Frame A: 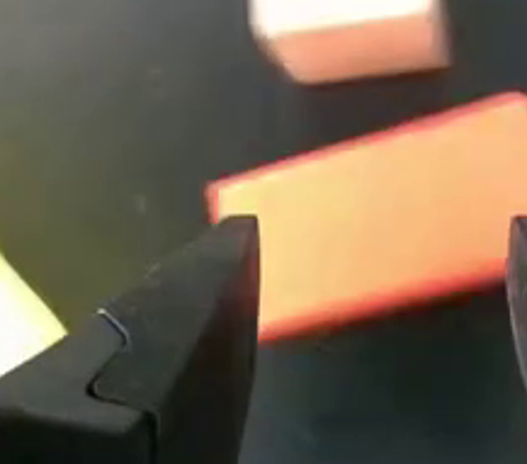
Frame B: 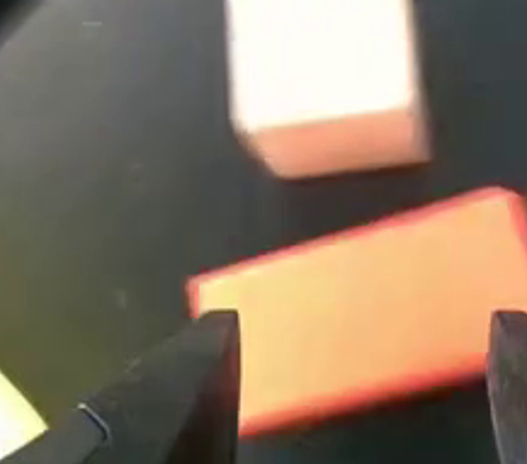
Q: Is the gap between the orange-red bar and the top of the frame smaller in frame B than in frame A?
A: No.
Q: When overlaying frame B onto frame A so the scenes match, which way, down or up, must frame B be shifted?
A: Up.
